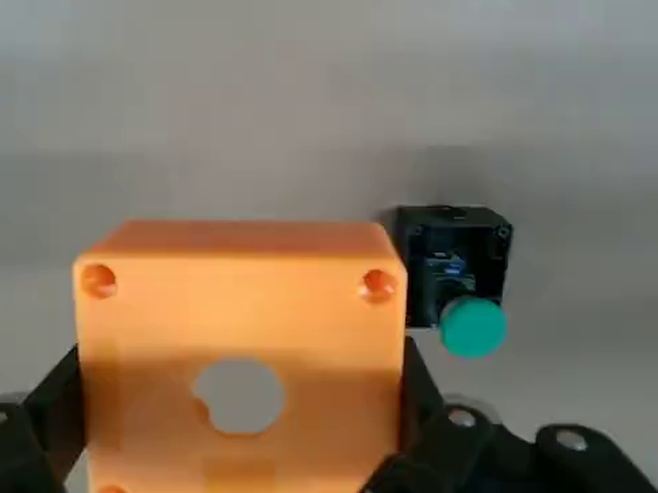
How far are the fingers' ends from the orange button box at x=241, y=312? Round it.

roughly 4 cm

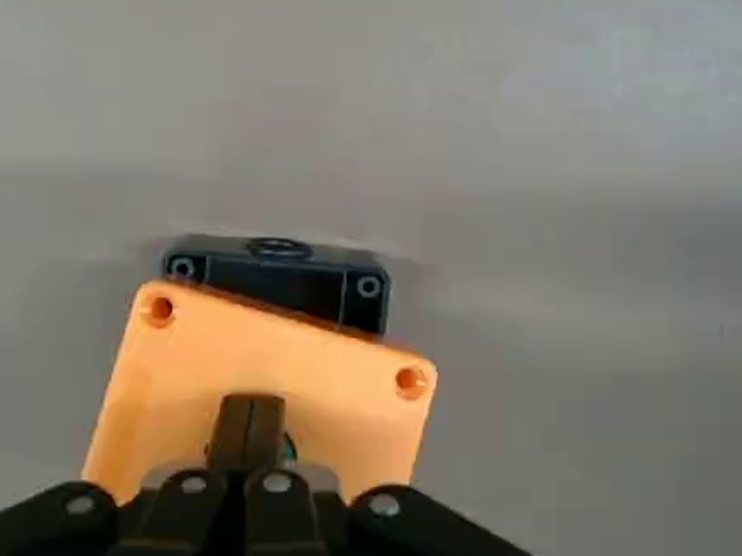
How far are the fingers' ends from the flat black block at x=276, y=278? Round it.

roughly 5 cm

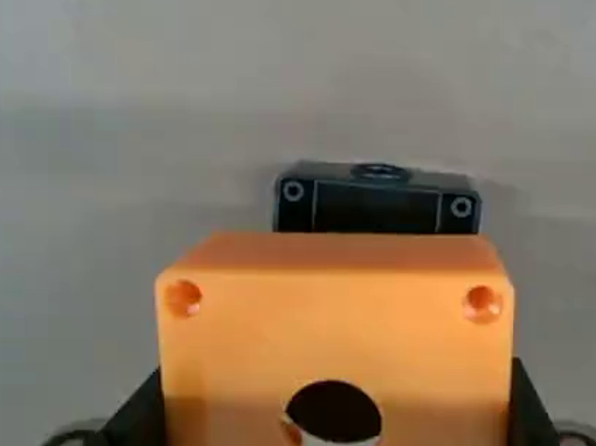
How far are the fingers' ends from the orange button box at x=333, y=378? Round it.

roughly 4 cm

